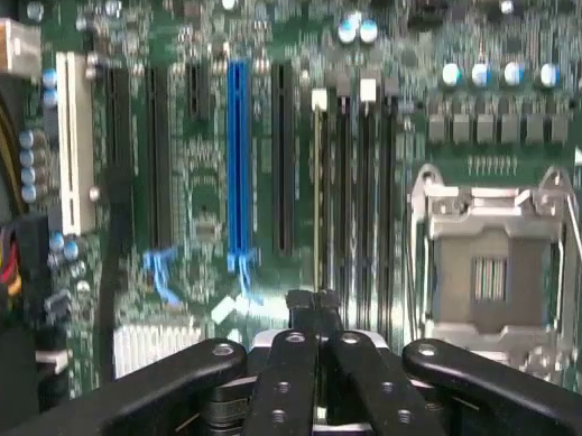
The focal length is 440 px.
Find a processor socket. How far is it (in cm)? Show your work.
Position in the image: (493, 250)
Edge pixels: (411, 270), (576, 274)
Size in the image = sqrt((576 - 411)^2 + (274 - 270)^2) = 165 px
True size: about 7.3 cm
Depth = focal length * true size / size in the image = 440 * 7.3 / 165 = 19.5 cm
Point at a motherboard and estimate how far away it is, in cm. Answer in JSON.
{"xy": [243, 138], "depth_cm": 20.4}
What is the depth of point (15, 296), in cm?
19.7
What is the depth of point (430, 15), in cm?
18.8
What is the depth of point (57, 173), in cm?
22.5
